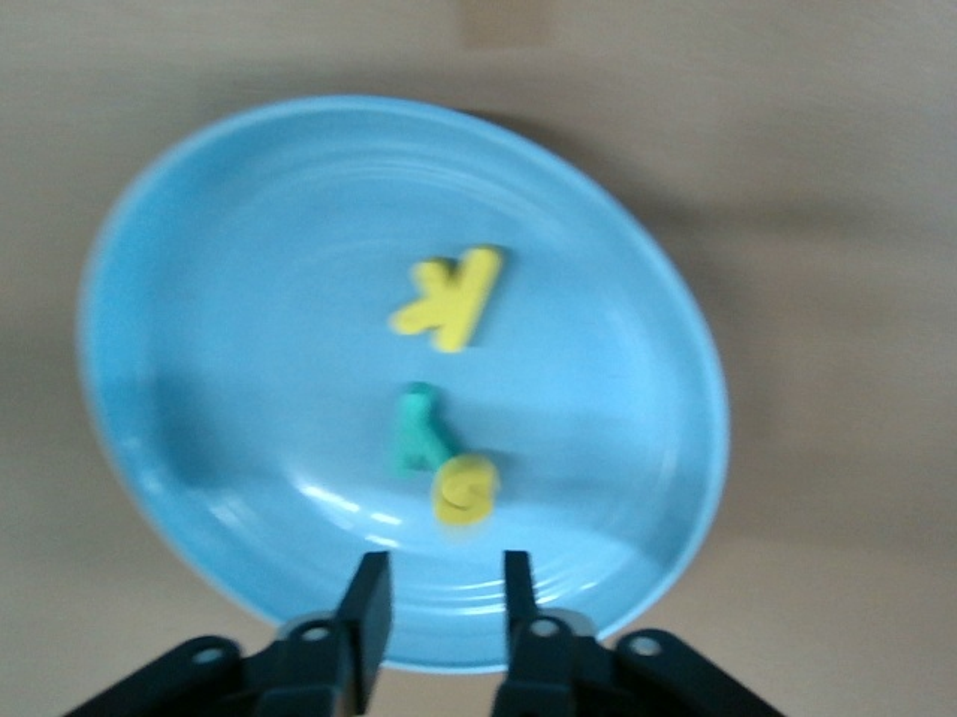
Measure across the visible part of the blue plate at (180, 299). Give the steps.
Actual size ~ 19.1 cm
Edges: (92, 262), (718, 501)
Apparent size = sqrt((718 - 92)**2 + (501 - 262)**2) = 670 px
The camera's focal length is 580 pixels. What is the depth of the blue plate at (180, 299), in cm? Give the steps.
Distance from the camera = focal length * actual size / apparent size = 580 * 19.1 / 670 = 16.5 cm
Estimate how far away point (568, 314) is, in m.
0.17
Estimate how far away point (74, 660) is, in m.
0.30
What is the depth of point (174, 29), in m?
0.16
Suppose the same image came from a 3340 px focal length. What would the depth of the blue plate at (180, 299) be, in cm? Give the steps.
Distance from the camera = focal length * actual size / apparent size = 3340 * 19.1 / 670 = 95.2 cm
